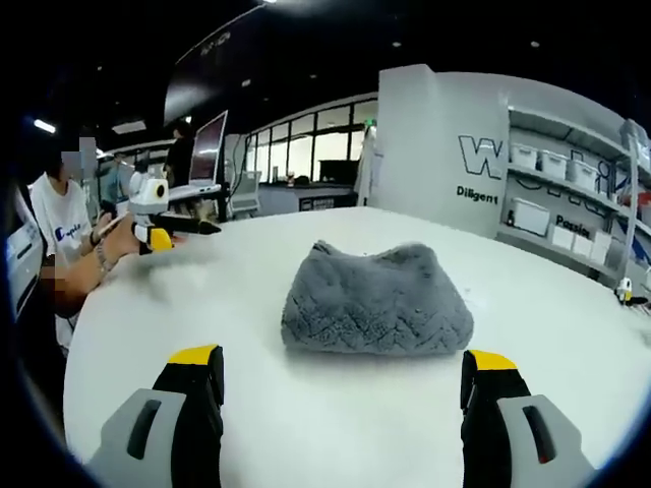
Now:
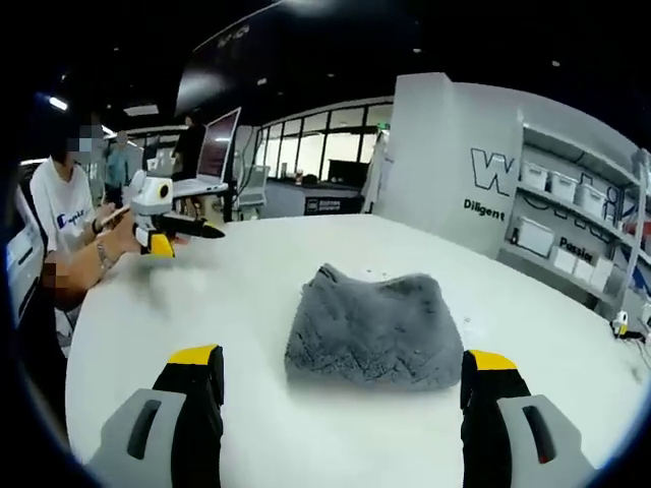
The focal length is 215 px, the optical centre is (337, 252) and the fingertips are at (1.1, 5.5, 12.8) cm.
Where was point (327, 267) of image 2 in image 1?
[321, 244]
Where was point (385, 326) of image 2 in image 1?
[382, 291]
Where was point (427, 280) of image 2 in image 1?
[422, 248]
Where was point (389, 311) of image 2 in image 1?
[386, 278]
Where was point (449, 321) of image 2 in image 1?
[448, 283]
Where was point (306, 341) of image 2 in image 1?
[302, 305]
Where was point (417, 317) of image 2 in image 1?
[415, 282]
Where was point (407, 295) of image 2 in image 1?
[403, 263]
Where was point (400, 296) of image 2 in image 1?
[396, 266]
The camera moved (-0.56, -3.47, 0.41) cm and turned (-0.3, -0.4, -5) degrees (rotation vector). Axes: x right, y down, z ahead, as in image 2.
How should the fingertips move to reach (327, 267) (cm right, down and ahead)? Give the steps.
Match in image 1: (321, 244)
Lens distortion: small
With the camera's turn undone = (321, 244) rotated by (0.3, 0.4, 5) degrees = (323, 242)
Parallax in y = 242 - 267 = -25 px
Pixels from centre = 242 - 252 = -10 px
Depth = (focal length * move down - pixels from centre * move ahead) / parallax = (215 * (-3.47) - (-10) * 0.41) / (-25) = (-746.05 - (-4.1)) / (-25) = -741.95 / (-25) = 29.7 cm
Right of the camera = (x - centre x) * depth / focal length = (327 - 337) * 29.7 / 215 = -1.4 cm
Down from the camera = (y - centre y) * depth / focal length = (267 - 252) * 29.7 / 215 = 2.1 cm
From the fingertips = (right, down, depth) - fingertips = (-1.4, 2.1, 29.7) - (1.1, 5.5, 12.8) = (-2.5, -3.4, 16.9) cm
Between the fingers? no
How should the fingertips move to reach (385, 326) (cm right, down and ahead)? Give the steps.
Match in image 1: (382, 291)
Lens distortion: too large to triangulate
Depth by eye ≈ 20.3 cm
Right of the camera ≈ 4.8 cm
Down from the camera ≈ 7.4 cm
From the fingertips = (right, down, depth) - fingertips = (4.8, 7.4, 20.3) - (1.1, 5.5, 12.8) = (3.7, 1.9, 7.5) cm
Between the fingers? no
